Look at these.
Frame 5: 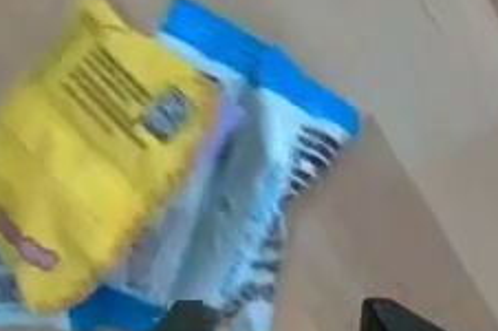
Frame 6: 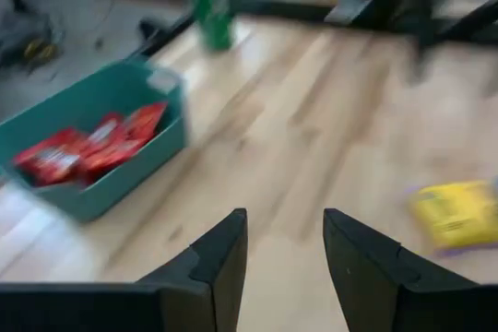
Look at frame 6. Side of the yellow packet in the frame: right.
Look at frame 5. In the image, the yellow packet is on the left.
